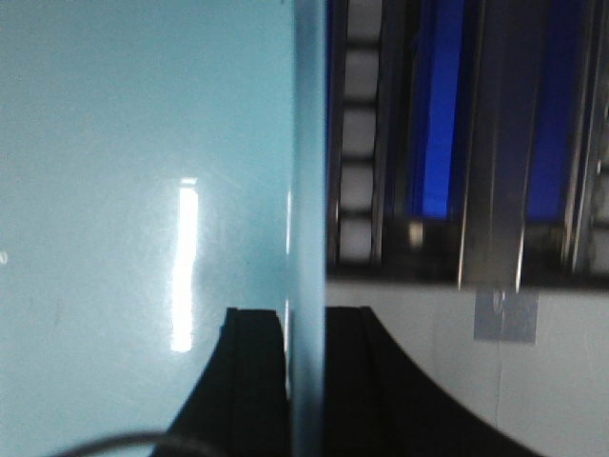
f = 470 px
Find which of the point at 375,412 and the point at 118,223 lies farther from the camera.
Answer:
That would be the point at 118,223.
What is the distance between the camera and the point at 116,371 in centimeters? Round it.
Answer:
Roughly 19 cm from the viewpoint.
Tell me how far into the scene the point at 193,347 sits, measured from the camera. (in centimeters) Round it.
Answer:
19 cm or so.
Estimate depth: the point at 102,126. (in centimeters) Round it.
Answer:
I'd estimate 19 cm.
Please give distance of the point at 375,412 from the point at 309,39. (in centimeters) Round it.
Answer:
approx 14 cm
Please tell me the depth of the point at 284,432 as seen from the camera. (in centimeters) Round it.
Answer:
Roughly 7 cm.
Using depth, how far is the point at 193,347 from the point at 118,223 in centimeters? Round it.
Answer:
Somewhere around 6 cm.
